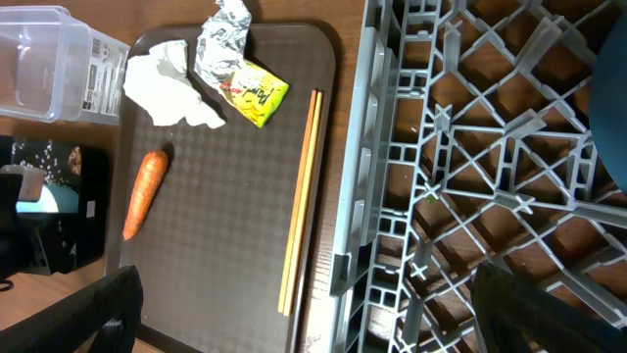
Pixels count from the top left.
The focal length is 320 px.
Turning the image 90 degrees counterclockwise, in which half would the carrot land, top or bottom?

bottom

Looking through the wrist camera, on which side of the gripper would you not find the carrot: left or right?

right

